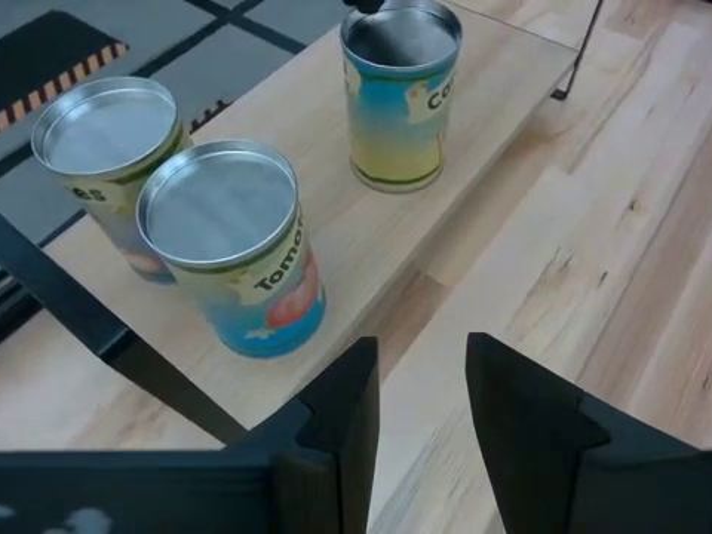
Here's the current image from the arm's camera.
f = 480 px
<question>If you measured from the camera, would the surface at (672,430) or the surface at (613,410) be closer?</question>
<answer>the surface at (613,410)</answer>
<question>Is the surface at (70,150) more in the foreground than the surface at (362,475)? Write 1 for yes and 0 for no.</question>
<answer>0</answer>
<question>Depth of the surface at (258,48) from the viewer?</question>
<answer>1910 millimeters</answer>
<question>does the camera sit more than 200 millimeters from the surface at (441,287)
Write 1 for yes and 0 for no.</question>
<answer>1</answer>
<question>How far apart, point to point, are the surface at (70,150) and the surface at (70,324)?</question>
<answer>131 millimeters</answer>
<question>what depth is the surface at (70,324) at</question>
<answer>138 millimeters</answer>
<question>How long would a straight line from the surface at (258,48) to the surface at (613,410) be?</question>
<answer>2086 millimeters</answer>
